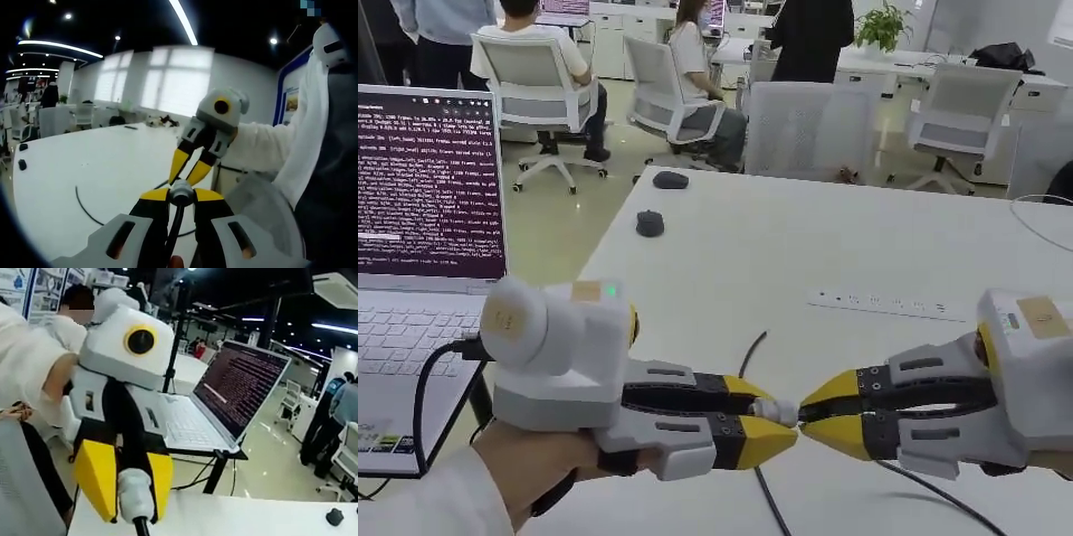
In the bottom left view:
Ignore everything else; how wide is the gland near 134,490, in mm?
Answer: 20
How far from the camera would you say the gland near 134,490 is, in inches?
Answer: 5.0
